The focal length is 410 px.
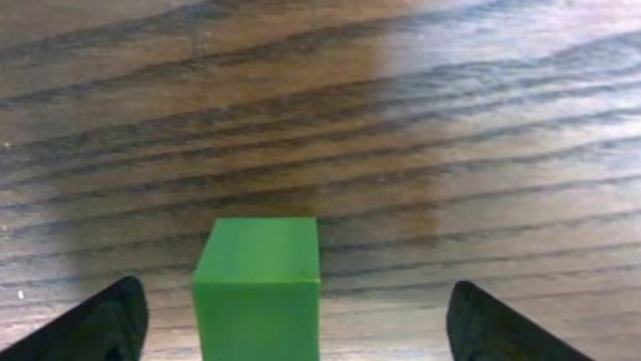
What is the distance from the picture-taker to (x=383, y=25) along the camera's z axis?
8.7 cm

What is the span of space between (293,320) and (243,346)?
0.013m

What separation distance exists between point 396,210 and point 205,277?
5.0 centimetres

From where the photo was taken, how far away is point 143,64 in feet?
0.286

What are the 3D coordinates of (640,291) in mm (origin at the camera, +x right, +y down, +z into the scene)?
(89, 31, 118)

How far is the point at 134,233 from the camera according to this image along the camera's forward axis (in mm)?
104

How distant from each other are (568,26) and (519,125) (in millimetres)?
23

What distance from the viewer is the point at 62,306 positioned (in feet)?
0.366

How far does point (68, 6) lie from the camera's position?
82 millimetres

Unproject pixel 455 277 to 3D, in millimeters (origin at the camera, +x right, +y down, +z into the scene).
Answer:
(37, 27, 113)

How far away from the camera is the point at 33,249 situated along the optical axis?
104 millimetres

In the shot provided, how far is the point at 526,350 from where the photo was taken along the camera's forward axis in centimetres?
6.7

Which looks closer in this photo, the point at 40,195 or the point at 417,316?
the point at 40,195

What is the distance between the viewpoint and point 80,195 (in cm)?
9.9

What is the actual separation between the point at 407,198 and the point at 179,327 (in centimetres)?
6.1

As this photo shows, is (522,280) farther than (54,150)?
Yes

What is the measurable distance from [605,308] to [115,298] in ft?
0.426

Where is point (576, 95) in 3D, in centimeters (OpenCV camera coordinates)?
(5.8, -1.9, 9.5)

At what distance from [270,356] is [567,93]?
3.50 inches

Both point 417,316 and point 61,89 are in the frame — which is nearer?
point 61,89

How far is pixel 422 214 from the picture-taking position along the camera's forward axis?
0.105m
